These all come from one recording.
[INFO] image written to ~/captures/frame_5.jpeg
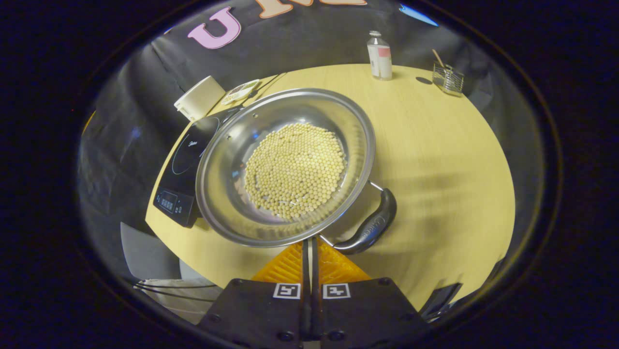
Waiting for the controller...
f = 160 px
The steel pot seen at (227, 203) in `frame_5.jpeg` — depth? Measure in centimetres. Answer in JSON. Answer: {"answer_cm": 22.2}
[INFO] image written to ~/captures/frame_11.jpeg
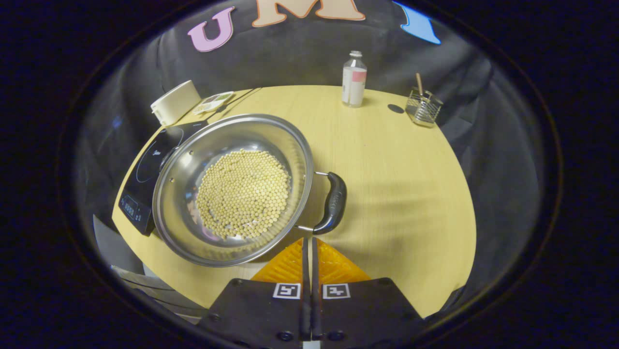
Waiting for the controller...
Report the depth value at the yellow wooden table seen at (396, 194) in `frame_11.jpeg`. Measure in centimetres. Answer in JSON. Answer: {"answer_cm": 23.6}
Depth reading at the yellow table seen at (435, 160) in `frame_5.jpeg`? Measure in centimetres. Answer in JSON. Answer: {"answer_cm": 19.6}
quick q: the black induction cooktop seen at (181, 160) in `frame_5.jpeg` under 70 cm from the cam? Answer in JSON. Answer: {"answer": true}
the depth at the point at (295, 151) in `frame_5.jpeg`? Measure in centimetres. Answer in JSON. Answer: {"answer_cm": 25.3}
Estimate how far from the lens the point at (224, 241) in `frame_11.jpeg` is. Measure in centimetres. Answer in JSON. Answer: {"answer_cm": 19.5}
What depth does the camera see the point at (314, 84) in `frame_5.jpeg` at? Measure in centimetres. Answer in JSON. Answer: {"answer_cm": 39.8}
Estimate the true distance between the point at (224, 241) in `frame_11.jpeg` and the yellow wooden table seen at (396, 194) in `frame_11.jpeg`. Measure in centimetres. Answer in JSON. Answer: {"answer_cm": 29.4}
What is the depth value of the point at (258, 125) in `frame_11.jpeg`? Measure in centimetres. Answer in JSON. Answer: {"answer_cm": 24.7}
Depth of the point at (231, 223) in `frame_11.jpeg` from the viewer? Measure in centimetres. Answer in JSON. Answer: {"answer_cm": 21.5}
